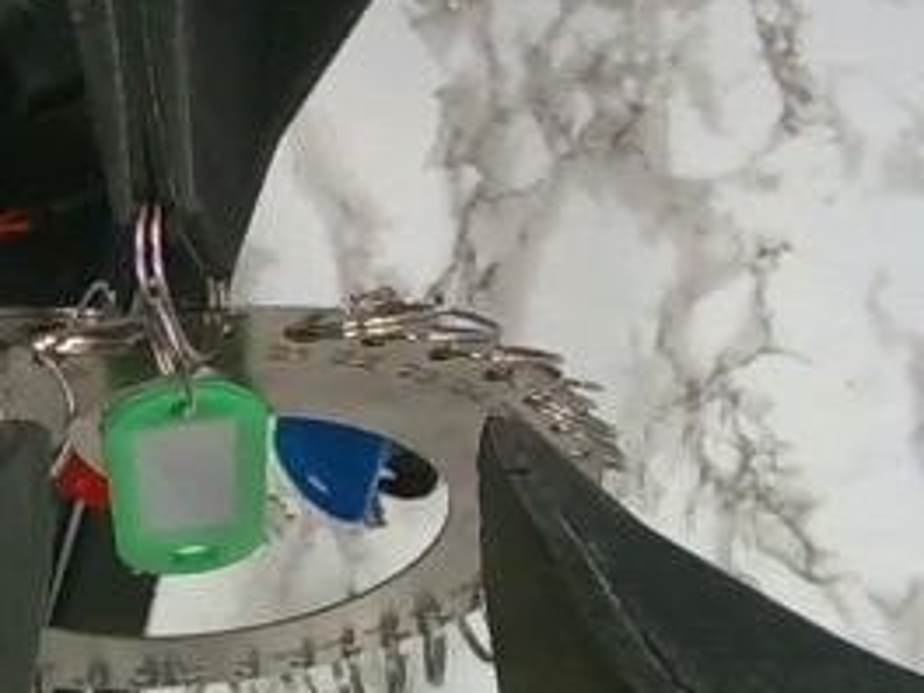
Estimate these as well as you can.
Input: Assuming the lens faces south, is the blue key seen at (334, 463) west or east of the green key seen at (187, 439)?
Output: west
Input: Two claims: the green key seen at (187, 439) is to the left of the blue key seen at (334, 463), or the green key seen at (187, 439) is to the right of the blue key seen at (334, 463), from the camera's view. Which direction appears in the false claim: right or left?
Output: right
